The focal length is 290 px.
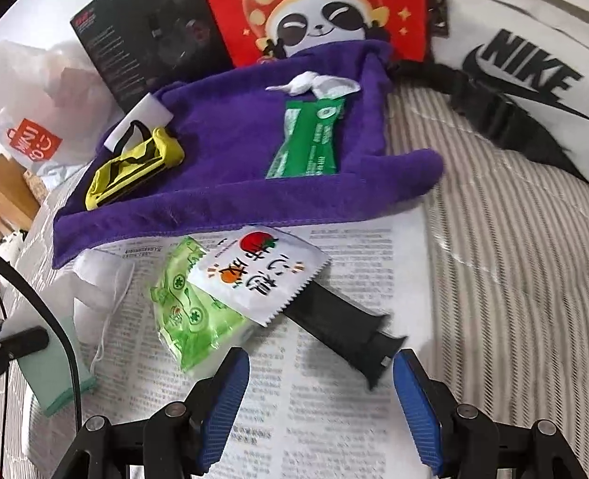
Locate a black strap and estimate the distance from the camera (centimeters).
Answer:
(509, 125), 17.4 centimeters

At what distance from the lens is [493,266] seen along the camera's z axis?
14.3cm

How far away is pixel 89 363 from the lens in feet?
0.583

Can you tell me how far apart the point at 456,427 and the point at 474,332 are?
0.084 metres

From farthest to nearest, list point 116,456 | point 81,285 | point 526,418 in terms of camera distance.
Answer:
point 81,285 > point 526,418 > point 116,456

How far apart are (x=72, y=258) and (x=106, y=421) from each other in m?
0.283

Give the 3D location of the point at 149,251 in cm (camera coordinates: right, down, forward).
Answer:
(-12.0, 0.7, 21.9)

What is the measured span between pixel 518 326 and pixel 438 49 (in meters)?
0.279

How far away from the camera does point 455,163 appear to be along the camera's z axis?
0.194m

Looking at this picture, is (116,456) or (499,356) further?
(499,356)

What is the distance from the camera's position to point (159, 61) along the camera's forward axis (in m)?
0.311

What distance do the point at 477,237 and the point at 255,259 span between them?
137mm

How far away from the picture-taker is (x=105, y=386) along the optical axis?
0.163 metres

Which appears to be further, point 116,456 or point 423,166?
point 423,166

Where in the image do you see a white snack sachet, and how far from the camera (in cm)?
(260, 276), 15.1 cm

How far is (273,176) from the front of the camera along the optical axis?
0.703ft

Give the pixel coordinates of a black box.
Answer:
[151, 36]

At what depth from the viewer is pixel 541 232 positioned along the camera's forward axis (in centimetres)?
14.5

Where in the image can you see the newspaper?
(329, 453)

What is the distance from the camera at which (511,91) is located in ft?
0.583

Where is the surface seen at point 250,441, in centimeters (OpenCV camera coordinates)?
(-2.6, 10.4, 12.4)

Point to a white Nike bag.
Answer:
[550, 78]

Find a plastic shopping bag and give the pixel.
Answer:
[29, 101]
